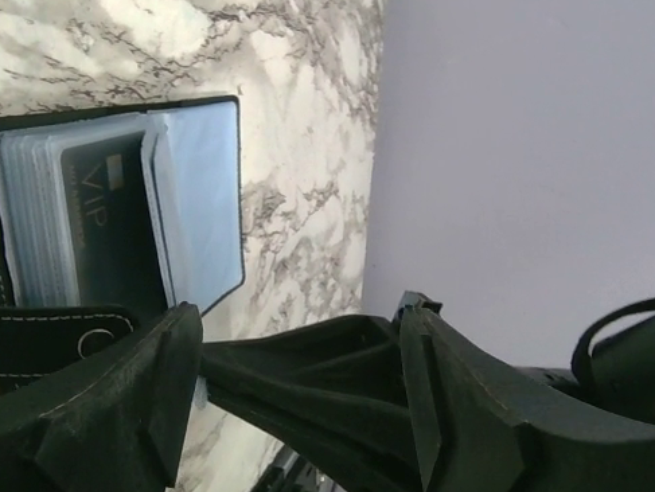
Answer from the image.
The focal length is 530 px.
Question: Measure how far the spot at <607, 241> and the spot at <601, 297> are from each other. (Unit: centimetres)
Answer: 6.9 cm

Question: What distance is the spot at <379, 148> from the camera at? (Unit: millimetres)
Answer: 672 mm

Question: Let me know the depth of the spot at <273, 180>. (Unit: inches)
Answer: 13.8 in

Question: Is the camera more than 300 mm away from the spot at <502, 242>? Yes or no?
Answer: yes

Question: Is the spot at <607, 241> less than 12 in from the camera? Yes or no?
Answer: no

